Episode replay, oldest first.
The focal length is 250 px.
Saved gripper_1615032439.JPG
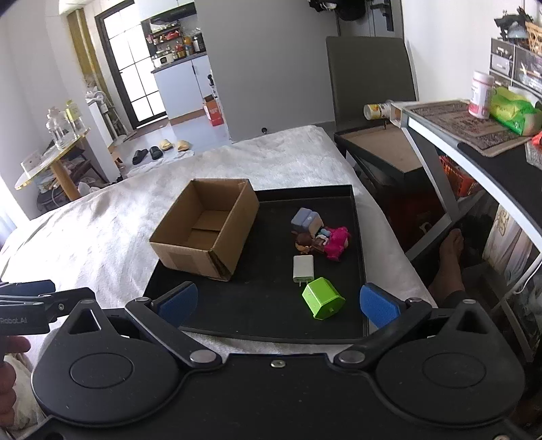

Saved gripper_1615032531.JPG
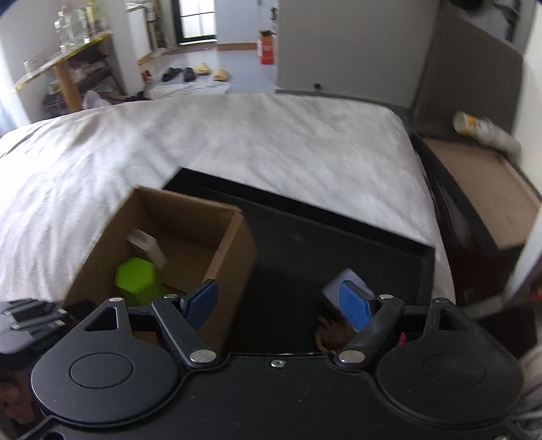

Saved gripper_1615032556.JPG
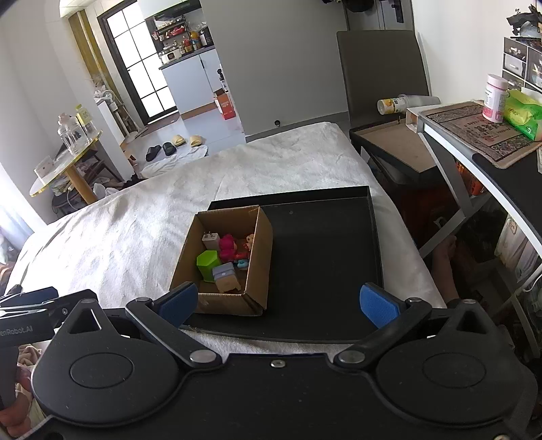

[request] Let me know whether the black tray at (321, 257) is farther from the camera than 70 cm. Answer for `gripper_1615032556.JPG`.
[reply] no
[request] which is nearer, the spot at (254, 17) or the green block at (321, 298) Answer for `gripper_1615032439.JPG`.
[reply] green block at (321, 298)
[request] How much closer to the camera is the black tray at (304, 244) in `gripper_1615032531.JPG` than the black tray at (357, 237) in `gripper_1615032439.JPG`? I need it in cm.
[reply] 14.2
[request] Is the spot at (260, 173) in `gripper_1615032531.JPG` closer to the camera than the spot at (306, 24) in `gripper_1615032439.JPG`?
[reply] yes
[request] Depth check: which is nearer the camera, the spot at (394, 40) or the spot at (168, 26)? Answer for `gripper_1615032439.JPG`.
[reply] spot at (394, 40)
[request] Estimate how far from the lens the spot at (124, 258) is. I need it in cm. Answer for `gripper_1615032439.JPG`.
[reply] 58.6
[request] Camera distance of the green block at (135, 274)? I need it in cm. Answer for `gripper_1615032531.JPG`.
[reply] 25.1
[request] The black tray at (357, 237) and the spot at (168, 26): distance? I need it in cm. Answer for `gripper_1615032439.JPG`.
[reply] 170.2
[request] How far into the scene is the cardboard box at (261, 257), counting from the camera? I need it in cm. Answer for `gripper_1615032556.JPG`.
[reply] 46.1
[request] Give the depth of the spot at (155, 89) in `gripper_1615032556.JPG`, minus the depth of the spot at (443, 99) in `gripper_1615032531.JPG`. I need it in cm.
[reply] 232.4
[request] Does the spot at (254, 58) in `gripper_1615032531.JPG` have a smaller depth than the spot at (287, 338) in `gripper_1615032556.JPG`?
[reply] no
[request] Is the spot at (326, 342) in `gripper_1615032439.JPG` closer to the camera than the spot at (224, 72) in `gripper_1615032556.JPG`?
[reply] yes
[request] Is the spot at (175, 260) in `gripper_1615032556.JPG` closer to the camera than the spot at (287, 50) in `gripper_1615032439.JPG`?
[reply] yes
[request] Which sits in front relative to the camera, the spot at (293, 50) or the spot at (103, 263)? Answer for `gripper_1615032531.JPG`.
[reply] spot at (103, 263)
